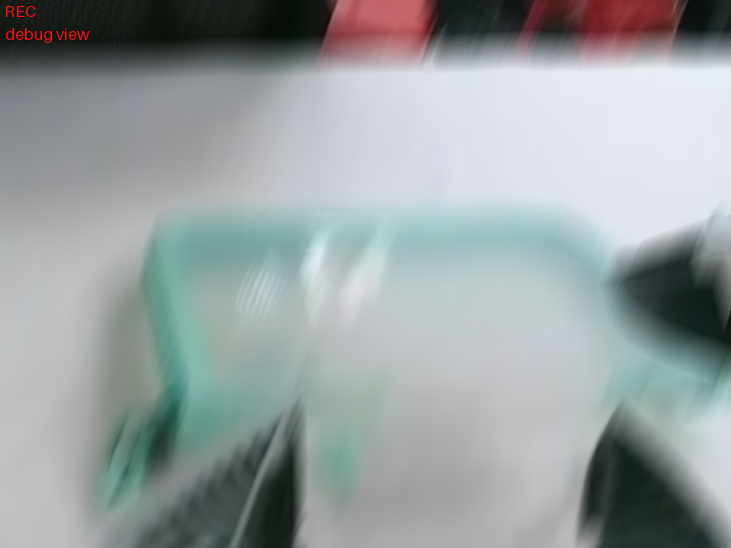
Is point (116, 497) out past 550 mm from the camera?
No.
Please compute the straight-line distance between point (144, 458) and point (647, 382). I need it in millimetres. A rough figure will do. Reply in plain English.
Roughly 185 mm.
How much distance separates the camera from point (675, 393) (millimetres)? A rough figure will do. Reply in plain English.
The camera is 295 mm from point (675, 393).
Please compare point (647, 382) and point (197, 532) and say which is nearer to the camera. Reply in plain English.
Point (197, 532) is closest.
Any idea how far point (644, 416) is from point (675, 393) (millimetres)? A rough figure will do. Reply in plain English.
Around 15 mm, point to point.
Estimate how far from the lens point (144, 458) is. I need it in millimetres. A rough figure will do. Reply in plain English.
I'd say 229 mm.
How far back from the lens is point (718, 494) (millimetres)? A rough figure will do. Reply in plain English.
The depth is 285 mm.
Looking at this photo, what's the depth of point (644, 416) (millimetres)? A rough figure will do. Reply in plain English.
Somewhere near 300 mm.
